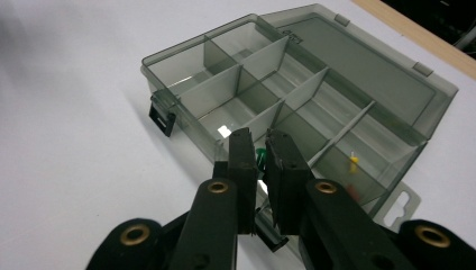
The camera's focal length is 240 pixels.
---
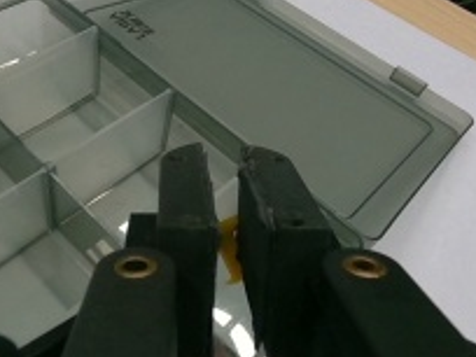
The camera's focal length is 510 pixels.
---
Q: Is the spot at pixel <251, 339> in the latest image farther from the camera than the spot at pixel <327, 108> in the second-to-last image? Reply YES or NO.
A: NO
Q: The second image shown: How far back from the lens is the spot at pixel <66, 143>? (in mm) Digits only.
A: 231
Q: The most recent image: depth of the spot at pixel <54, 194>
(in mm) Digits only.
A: 181
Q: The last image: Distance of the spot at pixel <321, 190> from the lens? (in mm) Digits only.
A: 249
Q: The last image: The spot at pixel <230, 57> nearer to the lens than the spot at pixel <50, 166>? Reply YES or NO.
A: NO
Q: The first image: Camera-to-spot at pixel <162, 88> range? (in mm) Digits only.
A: 184
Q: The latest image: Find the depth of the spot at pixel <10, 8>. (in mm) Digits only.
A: 226
